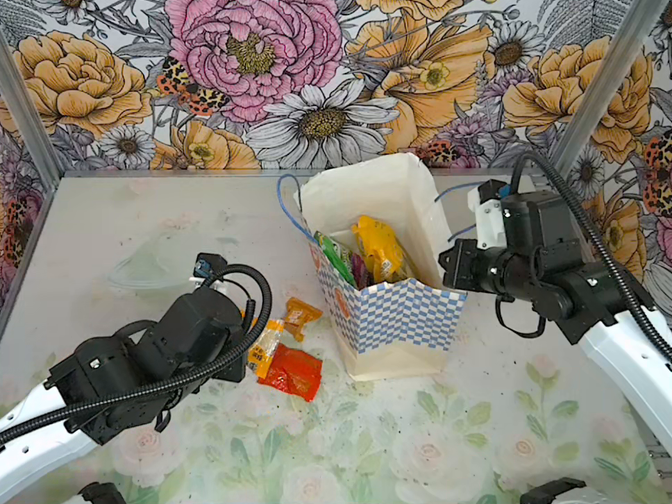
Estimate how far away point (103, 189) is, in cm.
120.8
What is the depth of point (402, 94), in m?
1.11
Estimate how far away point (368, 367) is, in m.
0.89
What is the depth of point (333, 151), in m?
1.23
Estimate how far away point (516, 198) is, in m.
0.60
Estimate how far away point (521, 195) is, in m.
0.60
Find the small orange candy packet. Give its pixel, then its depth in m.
(299, 313), 0.975 m
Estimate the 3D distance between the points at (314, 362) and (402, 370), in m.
0.15
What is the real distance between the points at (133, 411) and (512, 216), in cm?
44.0
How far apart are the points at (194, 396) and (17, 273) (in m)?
0.49
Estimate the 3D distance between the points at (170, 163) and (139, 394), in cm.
87.2
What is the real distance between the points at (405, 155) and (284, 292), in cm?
35.6
